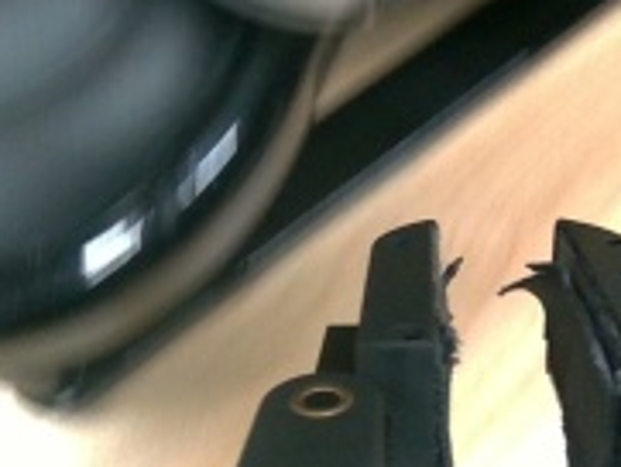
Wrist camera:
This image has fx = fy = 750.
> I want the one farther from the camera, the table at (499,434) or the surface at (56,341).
The table at (499,434)
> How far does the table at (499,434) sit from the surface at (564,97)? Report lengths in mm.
Approx. 121 mm
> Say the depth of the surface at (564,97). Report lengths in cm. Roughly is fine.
Approx. 26 cm
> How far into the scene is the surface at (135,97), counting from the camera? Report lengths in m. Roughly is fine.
Approx. 0.14 m
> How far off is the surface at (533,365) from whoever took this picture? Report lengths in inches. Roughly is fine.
Approx. 9 in
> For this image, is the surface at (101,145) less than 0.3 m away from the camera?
Yes
